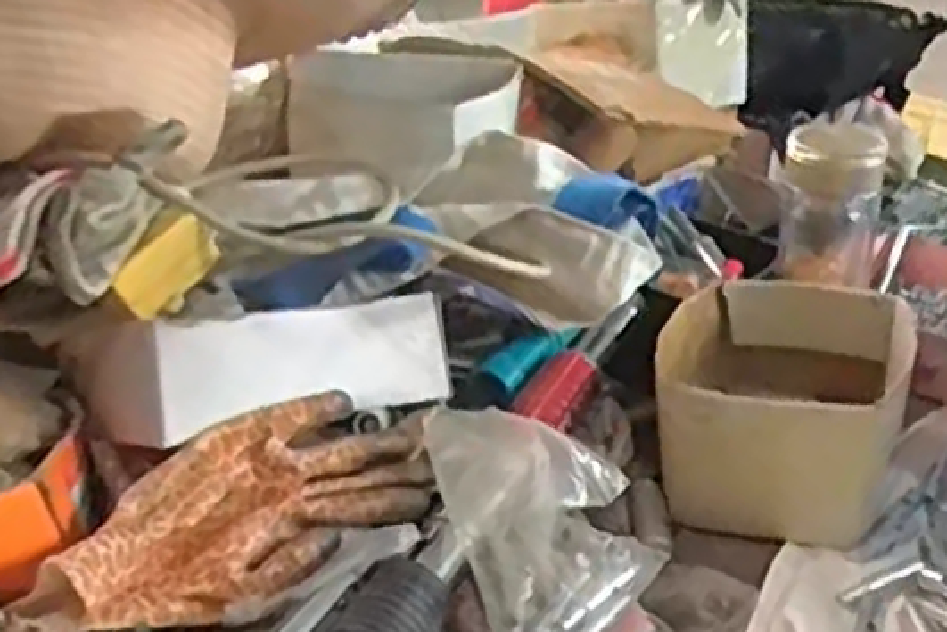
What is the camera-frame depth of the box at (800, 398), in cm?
69.3
